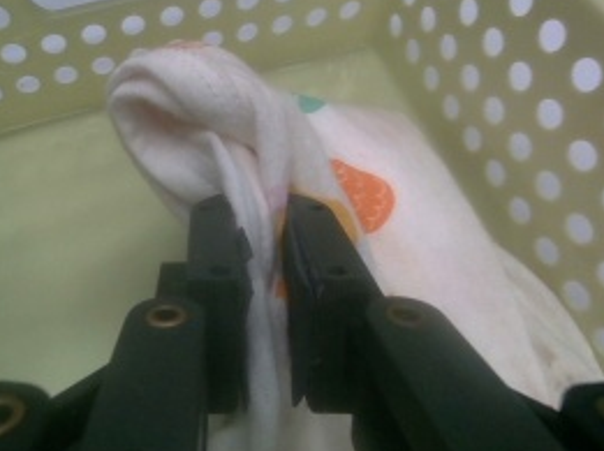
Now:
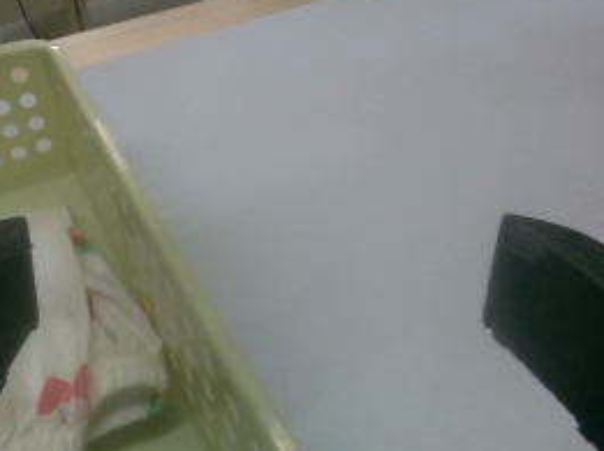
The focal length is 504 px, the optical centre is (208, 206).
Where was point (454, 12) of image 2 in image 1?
out of view
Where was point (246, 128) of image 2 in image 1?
hidden
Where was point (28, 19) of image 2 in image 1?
out of view
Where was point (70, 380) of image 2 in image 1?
hidden
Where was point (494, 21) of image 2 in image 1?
out of view
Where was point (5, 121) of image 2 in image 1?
out of view
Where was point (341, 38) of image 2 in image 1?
out of view
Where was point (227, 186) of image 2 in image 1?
hidden
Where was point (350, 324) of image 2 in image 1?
out of view
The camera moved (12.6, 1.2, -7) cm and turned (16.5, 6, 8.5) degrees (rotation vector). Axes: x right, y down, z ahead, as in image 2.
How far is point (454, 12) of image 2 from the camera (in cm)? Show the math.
Match in image 1: out of view, so can't triangulate
Estimated depth: about 45.6 cm
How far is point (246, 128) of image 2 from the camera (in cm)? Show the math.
Match in image 1: hidden, so can't triangulate
Estimated depth: about 34.6 cm
